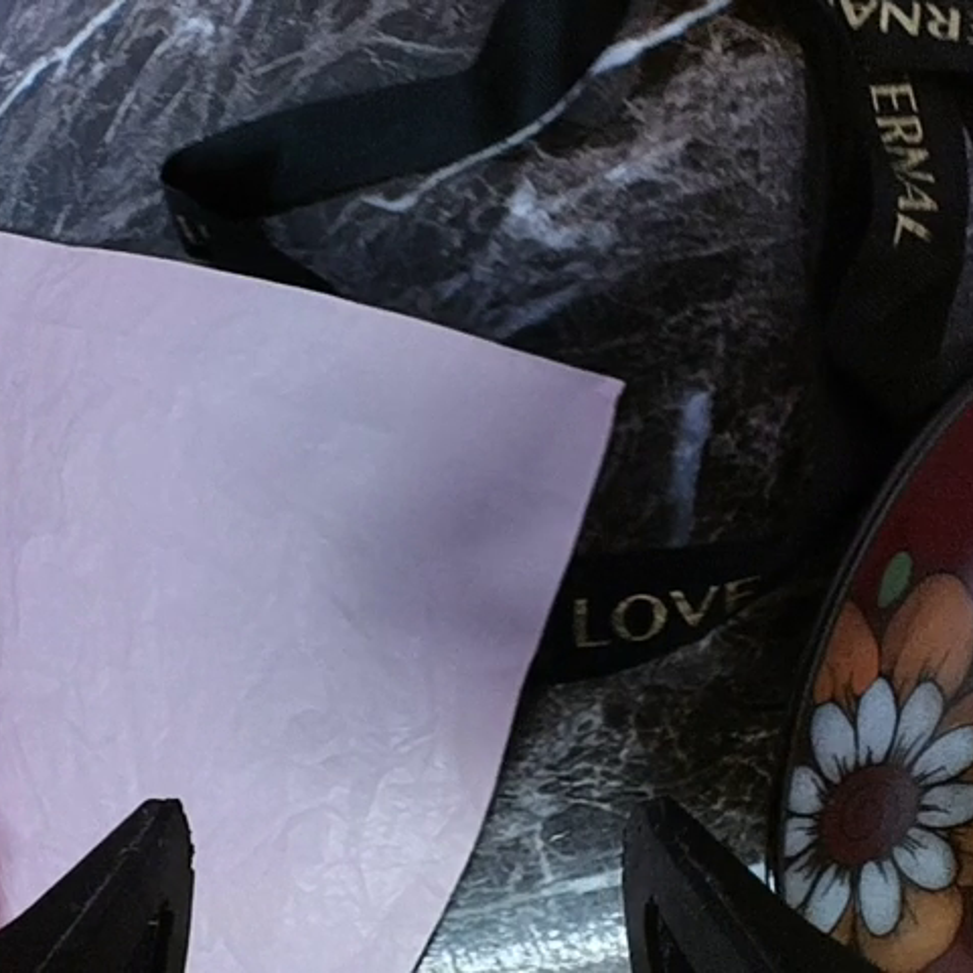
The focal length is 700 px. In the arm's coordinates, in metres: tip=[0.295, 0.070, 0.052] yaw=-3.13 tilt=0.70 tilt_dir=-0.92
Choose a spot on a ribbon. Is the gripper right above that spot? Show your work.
Ribbon: pixel (667, 611)
Where the gripper would land: (503, 764)
Error right in the picture ~ 0.032 m
Error up in the picture ~ 0.033 m
Picture right, in the arm's axes = (cos(yaw), sin(yaw)) = (cos(-3.13), sin(-3.13)) = (-1.000, -0.012)
Picture up, in the arm's axes = (-sin(yaw), cos(yaw)) = (0.012, -1.000)
Move = error right * picture right + error up * picture up = 0.032 * (-1.000, -0.012) + 0.033 * (0.012, -1.000) = (-0.032, -0.033) m
New position = tip + move = (0.295, 0.070) + (-0.032, -0.033) = (0.263, 0.037) m
Length of the move = sqrt((-0.032)**2 + (-0.033)**2) = 0.046 m
Lined up (within 0.02 m)? 0.046 >= 0.02, so no
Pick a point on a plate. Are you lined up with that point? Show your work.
Plate: pixel (961, 793)
Where the gripper would land: (503, 764)
Error right in the picture ~ 0.088 m
Error up in the picture ~ -0.001 m
Picture right, in the arm's axes = (cos(yaw), sin(yaw)) = (cos(-3.13), sin(-3.13)) = (-1.000, -0.012)
Picture up, in the arm's axes = (-sin(yaw), cos(yaw)) = (0.012, -1.000)
Move = error right * picture right + error up * picture up = 0.088 * (-1.000, -0.012) + (-0.001) * (0.012, -1.000) = (-0.088, 0.000) m
New position = tip + move = (0.295, 0.070) + (-0.088, 0.000) = (0.207, 0.070) m
Length of the move = sqrt((-0.088)**2 + 0.000**2) = 0.088 m
Lined up (within 0.02 m)? 0.088 >= 0.02, so no
